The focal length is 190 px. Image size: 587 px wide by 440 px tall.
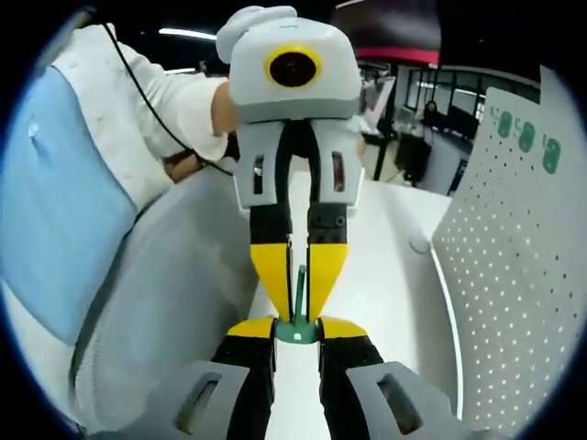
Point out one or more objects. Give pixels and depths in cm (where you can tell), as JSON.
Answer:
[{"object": "white tabletop", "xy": [394, 275], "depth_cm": 32.1}, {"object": "white perforated mounting plate", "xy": [514, 275]}]

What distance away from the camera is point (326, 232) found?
10.2 cm

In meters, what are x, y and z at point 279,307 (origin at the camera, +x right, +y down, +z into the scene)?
(-0.010, 0.045, 0.102)

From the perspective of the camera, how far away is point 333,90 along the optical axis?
0.085 m

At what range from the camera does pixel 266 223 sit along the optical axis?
0.347 ft

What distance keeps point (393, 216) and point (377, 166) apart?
0.531 m

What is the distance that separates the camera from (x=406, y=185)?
217.8 centimetres

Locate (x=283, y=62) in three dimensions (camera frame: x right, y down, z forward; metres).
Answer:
(-0.006, -0.077, 0.067)

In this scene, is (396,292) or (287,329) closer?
(287,329)

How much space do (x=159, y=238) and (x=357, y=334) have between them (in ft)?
0.763

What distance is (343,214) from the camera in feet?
0.339

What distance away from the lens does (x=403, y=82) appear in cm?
319.8

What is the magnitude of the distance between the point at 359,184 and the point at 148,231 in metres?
0.230

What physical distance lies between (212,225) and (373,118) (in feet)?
2.408

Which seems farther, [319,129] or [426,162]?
[426,162]

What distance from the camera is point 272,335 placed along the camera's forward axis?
88 millimetres

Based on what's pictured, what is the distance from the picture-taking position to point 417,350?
0.212 metres

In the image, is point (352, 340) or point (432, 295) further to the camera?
point (432, 295)
